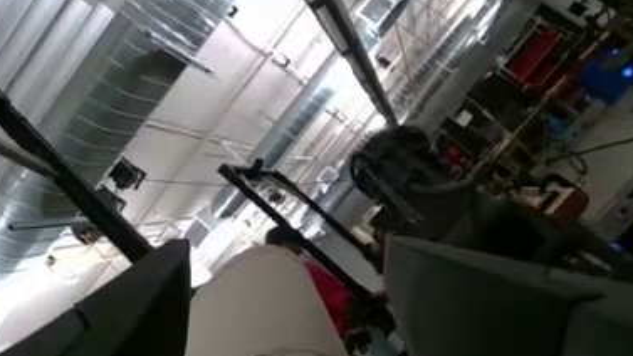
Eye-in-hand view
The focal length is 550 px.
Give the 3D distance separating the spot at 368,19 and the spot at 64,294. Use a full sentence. The direct distance between the spot at 368,19 and the spot at 64,294 works out to 3.49m.
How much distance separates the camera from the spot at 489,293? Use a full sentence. The z-distance from the camera to the spot at 489,293 is 0.08m.
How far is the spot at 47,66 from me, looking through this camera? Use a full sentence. The picture puts the spot at 47,66 at a depth of 2.21m.
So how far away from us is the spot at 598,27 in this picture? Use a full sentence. Relative to the camera, the spot at 598,27 sits at a depth of 5.52m.
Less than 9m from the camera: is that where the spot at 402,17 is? yep
